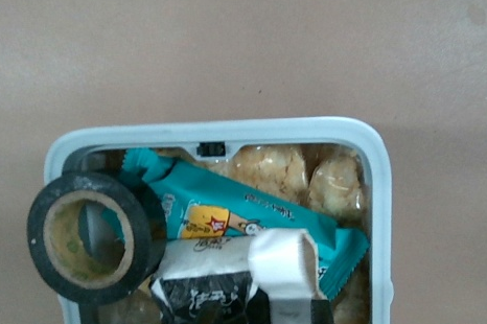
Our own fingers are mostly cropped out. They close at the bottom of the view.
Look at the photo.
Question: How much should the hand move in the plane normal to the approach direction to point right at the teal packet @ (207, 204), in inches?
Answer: 1.1 in left / 1.7 in up

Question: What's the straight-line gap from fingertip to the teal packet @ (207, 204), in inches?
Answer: Approximately 2.2 in

